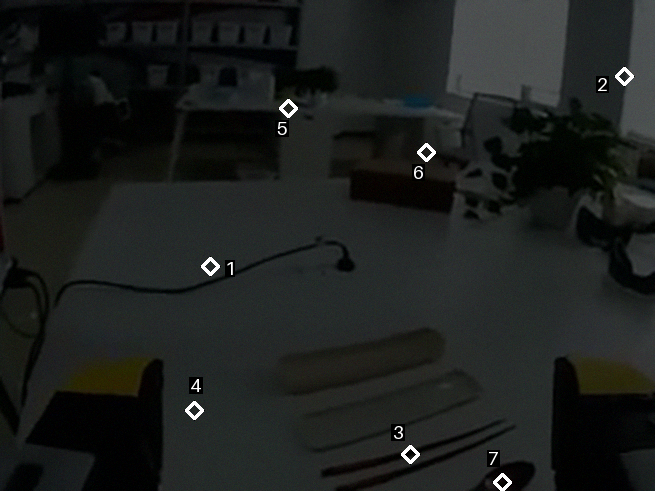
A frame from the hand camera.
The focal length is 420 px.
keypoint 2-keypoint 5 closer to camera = keypoint 2
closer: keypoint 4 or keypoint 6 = keypoint 4
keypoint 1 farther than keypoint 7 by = 0.43 m
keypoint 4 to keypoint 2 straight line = 3.16 m
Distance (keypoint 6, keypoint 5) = 1.26 m
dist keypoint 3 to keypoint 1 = 0.53 m
